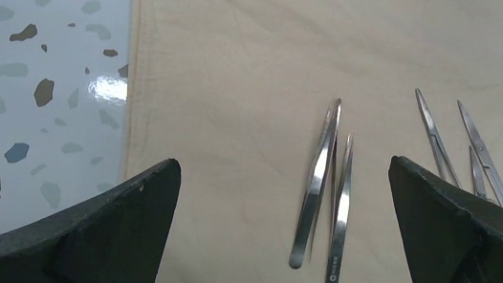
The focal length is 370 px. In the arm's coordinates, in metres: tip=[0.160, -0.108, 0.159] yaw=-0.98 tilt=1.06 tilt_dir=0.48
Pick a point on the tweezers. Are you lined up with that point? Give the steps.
Tweezers: at (321, 164)
Where the gripper would land if lowered straight down: (253, 176)
Error right in the picture ≈ 0.053 m
Error up in the picture ≈ 0.009 m
Picture right, in the arm's axes = (cos(yaw), sin(yaw)) = (cos(-0.98), sin(-0.98)) = (0.557, -0.830)
Picture up, in the arm's axes = (-sin(yaw), cos(yaw)) = (0.830, 0.557)
Move = error right × picture right + error up × picture up = 0.053 × (0.557, -0.830) + 0.009 × (0.830, 0.557) = (0.037, -0.039) m
Goal = tip + move = (0.160, -0.108) + (0.037, -0.039) = (0.197, -0.147) m
Distance to move = √(0.037² + (-0.039)²) = 0.054 m
Lined up (within 0.02 m)? 0.054 ≥ 0.02, so no
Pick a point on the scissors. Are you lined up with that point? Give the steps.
Scissors: at (478, 145)
Where the gripper would land if lowered straight down: (253, 176)
Error right in the picture ≈ 0.202 m
Error up in the picture ≈ 0.028 m
Picture right, in the arm's axes = (cos(yaw), sin(yaw)) = (cos(-0.98), sin(-0.98)) = (0.557, -0.830)
Picture up, in the arm's axes = (-sin(yaw), cos(yaw)) = (0.830, 0.557)
Move = error right × picture right + error up × picture up = 0.202 × (0.557, -0.830) + 0.028 × (0.830, 0.557) = (0.136, -0.152) m
Goal = tip + move = (0.160, -0.108) + (0.136, -0.152) = (0.296, -0.260) m
Distance to move = √(0.136² + (-0.152)²) = 0.204 m
Lined up (within 0.02 m)? 0.204 ≥ 0.02, so no
